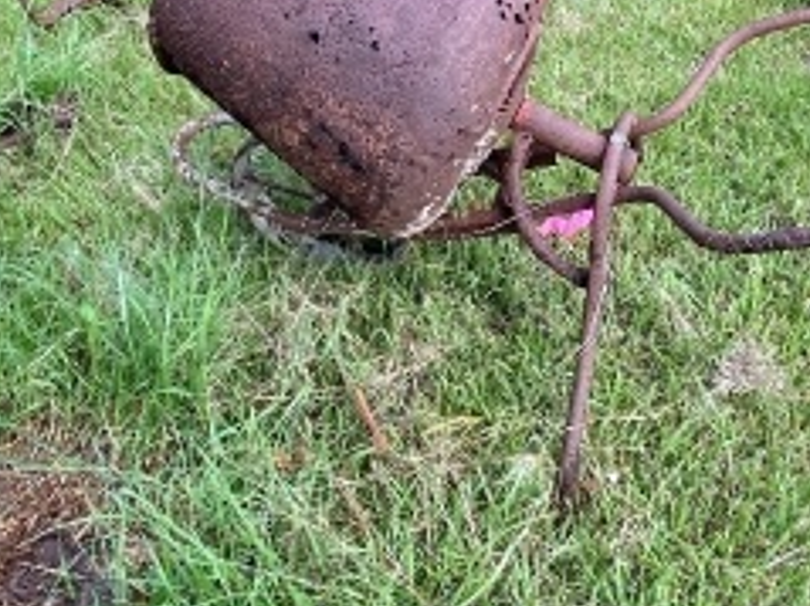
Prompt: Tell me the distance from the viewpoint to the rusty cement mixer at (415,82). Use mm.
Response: Close to 1881 mm.

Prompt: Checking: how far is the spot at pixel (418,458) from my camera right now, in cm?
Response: 210.4 cm from the camera.

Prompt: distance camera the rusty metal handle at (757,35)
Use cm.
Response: About 227.2 cm.

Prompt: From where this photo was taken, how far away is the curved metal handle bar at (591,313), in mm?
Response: Somewhere near 1996 mm.

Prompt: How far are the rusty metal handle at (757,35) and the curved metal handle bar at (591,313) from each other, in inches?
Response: approx 24.7 in

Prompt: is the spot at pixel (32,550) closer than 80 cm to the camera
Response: no

